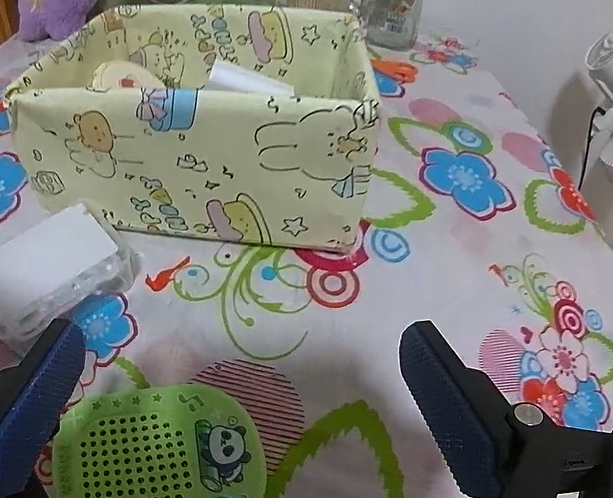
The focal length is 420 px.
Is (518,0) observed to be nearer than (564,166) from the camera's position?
Yes

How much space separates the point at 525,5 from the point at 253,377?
2.374 feet

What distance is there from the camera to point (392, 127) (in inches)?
13.86

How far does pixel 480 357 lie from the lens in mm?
209

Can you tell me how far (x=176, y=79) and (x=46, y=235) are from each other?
6.93 inches

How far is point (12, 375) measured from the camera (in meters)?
0.08

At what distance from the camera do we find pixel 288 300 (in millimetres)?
225

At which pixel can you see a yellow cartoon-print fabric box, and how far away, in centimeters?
(195, 165), 19.7 centimeters

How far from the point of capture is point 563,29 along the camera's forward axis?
1.945 ft

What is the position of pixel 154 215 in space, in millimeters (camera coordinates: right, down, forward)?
(-85, -18, 226)

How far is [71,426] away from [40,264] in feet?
0.28

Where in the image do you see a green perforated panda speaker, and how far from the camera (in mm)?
[162, 466], 152 mm

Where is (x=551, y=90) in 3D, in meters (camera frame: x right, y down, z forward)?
(0.494, -0.290, 0.689)

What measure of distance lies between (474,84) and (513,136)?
0.11 meters

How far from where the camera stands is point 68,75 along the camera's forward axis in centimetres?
22.1

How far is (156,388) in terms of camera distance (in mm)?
174

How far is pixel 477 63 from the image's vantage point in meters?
0.49

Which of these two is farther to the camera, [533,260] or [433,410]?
[533,260]

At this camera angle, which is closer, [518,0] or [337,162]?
[337,162]
